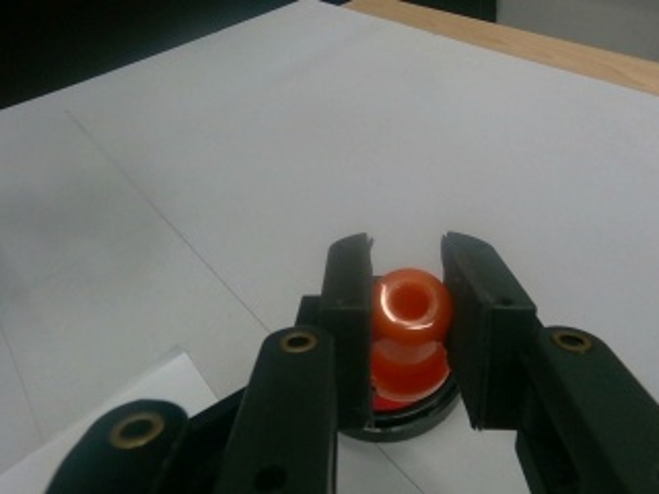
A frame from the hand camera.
> Can you tell how far pixel column 204, row 132 is from the camera (cm)?
about 33.6 cm
> How far off is pixel column 52, row 40 from whoever took this picture (cm)?
about 46.1 cm
> Is pixel column 13, row 149 nearer to the point the photo was taken from than pixel column 639, row 266?
nope
> What's the range from the camera to pixel column 33, row 126 (cm)?
about 37.9 cm
> Between pixel column 73, row 402 and pixel column 398, row 27, which is nearer the lens?
pixel column 73, row 402
